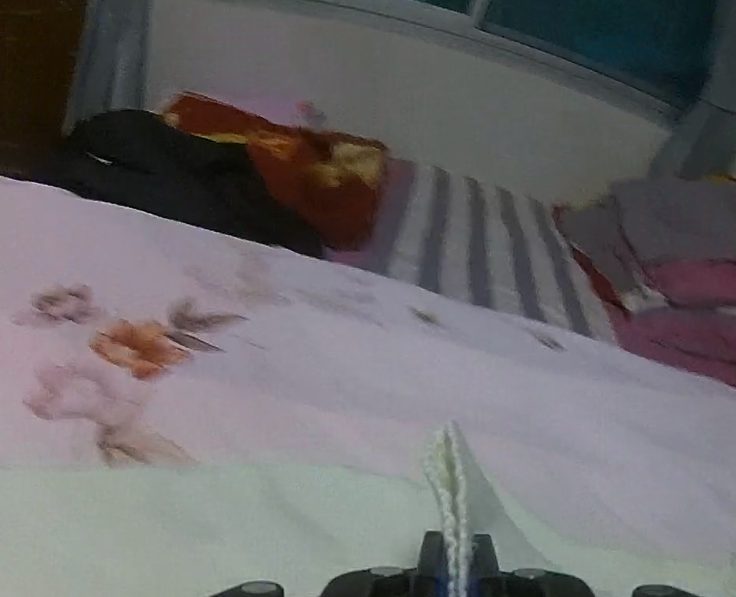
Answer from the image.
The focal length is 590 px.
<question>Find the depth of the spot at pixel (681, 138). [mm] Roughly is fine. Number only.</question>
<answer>1626</answer>
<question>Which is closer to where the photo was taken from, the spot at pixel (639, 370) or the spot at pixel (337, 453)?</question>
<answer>spot at pixel (337, 453)</answer>
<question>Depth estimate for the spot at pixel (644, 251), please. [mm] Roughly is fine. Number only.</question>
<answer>1295</answer>
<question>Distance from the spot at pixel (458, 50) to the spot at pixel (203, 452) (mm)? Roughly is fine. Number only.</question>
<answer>1651</answer>
